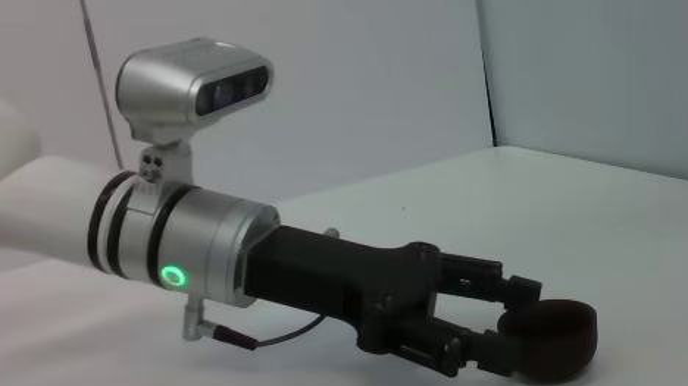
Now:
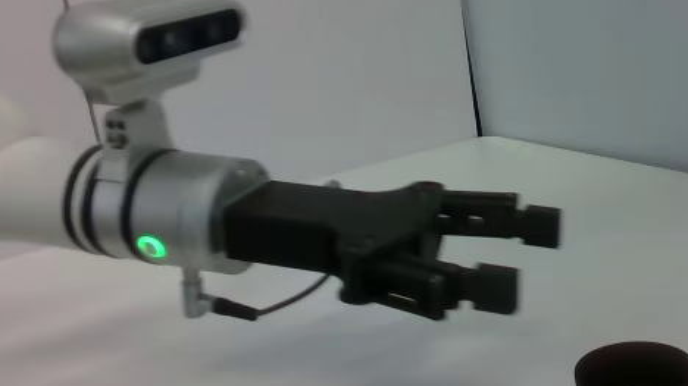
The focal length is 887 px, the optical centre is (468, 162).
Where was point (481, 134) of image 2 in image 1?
[496, 143]
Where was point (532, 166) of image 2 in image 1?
[547, 177]
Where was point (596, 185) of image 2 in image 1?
[611, 196]
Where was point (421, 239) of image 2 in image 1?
moved
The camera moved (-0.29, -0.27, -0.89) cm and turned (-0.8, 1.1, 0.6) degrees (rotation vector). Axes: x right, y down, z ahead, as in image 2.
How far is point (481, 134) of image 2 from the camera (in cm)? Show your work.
Same point in image 1: (496, 143)
Lens distortion: small
Without the rotation = (496, 143) rotated by (0.8, -1.1, -0.6) degrees = (479, 130)
Disparity in y = 130 - 134 = -4 px, too small to triangulate
Depth by eye: about 104.8 cm
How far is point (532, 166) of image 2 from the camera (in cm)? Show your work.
Same point in image 1: (547, 177)
Lens distortion: small
Without the rotation = (547, 177) rotated by (0.8, -1.1, -0.6) degrees = (530, 164)
Disparity in x = 530 - 532 = -2 px, too small to triangulate
Depth by eye: about 88.2 cm
